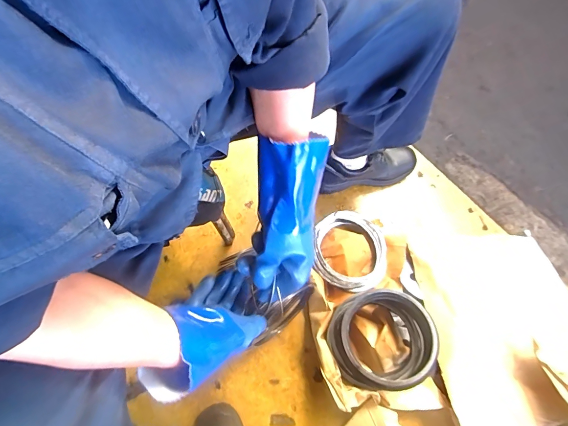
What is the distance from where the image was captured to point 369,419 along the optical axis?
618 millimetres

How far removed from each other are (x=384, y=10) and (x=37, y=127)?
40.1cm

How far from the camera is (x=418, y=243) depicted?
797 millimetres

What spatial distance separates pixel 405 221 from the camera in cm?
82.4

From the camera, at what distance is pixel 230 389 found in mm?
674

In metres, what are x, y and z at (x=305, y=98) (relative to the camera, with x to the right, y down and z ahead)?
(0.023, -0.131, 0.383)

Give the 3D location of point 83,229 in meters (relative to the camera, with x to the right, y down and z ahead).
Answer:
(-0.096, 0.008, 0.153)

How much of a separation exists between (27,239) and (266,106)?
28.3cm

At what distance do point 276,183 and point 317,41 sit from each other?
157 millimetres

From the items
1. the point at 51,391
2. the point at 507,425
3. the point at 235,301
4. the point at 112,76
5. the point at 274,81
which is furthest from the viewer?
the point at 507,425

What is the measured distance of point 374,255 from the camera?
0.78 metres

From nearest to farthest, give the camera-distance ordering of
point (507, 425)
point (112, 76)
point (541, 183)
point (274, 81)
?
point (112, 76) → point (274, 81) → point (507, 425) → point (541, 183)

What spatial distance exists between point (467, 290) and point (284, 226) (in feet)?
1.76

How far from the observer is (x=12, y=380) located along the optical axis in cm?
25.1

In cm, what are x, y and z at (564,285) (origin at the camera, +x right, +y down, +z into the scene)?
(61.5, 16.0, 78.2)

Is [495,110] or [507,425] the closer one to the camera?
[507,425]

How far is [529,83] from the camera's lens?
3.146ft

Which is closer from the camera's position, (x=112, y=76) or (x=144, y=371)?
(x=112, y=76)

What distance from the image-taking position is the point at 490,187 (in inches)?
34.60

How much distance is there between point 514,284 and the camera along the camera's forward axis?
771 millimetres

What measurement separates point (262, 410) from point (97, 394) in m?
0.45

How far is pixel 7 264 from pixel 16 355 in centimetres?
12.7

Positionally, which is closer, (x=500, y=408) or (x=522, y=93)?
(x=500, y=408)
